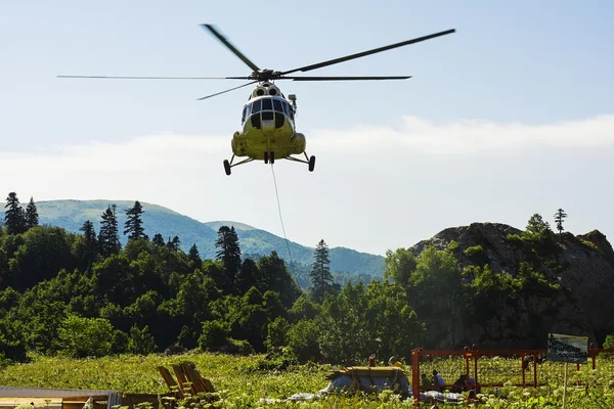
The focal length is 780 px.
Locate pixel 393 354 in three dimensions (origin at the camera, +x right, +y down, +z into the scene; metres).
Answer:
(7.65, 13.26, 68.69)

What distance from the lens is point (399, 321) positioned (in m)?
71.0

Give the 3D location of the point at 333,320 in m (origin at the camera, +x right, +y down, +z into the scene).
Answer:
(2.46, 10.94, 73.12)

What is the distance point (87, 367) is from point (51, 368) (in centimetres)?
296

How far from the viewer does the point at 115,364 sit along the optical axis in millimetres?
64625

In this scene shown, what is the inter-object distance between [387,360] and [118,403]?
54130mm

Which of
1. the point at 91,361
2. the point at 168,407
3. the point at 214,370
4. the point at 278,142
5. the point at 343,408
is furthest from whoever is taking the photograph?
the point at 91,361

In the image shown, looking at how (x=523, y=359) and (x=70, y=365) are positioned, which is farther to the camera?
(x=70, y=365)

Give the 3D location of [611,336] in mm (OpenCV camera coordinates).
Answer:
(27476, 11960, 70062)

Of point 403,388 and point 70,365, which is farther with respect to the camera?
point 70,365

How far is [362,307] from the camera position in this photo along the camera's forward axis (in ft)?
241

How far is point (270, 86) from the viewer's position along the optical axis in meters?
26.5

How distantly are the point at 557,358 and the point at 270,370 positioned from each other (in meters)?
48.0

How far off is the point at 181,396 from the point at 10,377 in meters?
40.8

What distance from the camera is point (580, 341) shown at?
12.8 metres

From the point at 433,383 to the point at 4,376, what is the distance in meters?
43.5

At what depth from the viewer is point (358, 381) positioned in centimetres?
2150

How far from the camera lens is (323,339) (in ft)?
237

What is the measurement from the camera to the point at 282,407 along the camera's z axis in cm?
1598

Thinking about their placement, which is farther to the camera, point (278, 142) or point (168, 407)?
point (278, 142)

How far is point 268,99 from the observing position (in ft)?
83.9

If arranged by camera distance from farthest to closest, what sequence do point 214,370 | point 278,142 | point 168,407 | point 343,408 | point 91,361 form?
point 91,361
point 214,370
point 278,142
point 168,407
point 343,408

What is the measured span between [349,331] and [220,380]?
1207 inches
